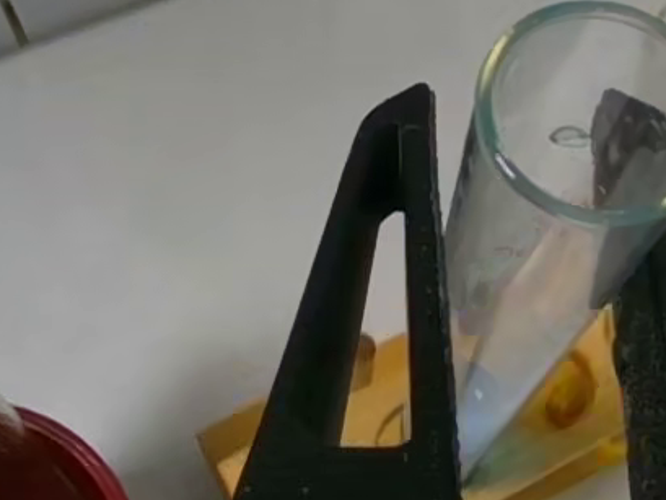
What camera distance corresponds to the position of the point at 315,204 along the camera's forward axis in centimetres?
35.3

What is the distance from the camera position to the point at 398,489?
80 mm

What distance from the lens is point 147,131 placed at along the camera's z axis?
1.203 ft

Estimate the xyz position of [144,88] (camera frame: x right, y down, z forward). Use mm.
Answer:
(-65, -57, 374)

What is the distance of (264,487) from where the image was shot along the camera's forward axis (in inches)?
3.18

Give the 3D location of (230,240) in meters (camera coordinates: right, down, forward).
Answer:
(-0.032, -0.004, 0.349)

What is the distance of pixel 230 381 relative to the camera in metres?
0.330

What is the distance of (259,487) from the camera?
81mm

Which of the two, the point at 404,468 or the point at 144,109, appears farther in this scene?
the point at 144,109

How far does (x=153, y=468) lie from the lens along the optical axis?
320mm

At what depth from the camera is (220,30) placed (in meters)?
0.383

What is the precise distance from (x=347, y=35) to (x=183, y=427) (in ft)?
0.495

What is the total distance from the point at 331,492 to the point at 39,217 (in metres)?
0.292

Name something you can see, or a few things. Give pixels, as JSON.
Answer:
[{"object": "clear tube", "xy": [539, 279]}]

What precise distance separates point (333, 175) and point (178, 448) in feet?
0.333

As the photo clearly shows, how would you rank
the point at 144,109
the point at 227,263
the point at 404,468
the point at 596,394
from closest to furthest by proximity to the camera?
the point at 404,468 < the point at 596,394 < the point at 227,263 < the point at 144,109

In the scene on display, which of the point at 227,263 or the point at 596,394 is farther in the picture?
the point at 227,263
